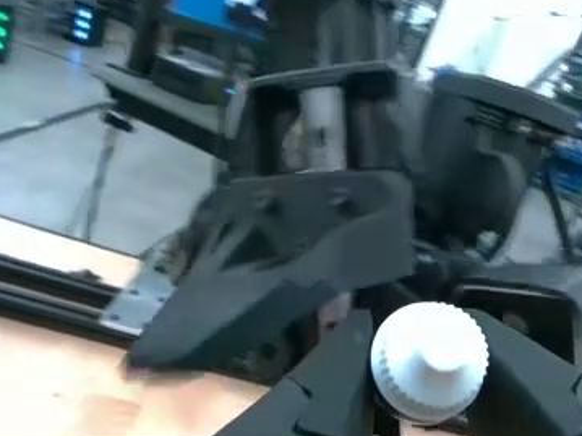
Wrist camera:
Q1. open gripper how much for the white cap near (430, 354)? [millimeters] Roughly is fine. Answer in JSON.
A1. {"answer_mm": 19}

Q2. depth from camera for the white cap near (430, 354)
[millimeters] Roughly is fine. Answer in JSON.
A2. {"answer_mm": 83}

